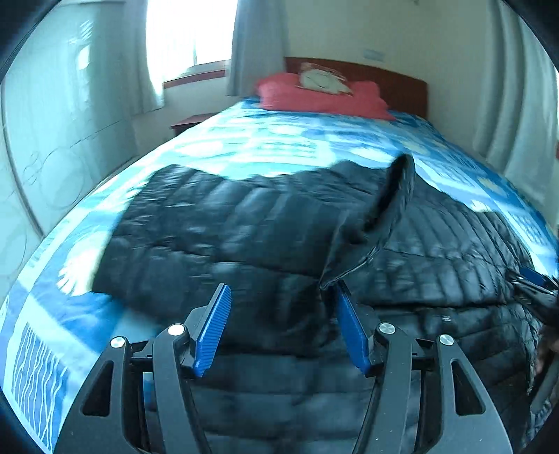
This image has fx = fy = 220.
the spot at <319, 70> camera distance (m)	1.03
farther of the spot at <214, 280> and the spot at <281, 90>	spot at <281, 90>
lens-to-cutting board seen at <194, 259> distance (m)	no cutting board in view
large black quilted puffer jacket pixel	<244, 230>
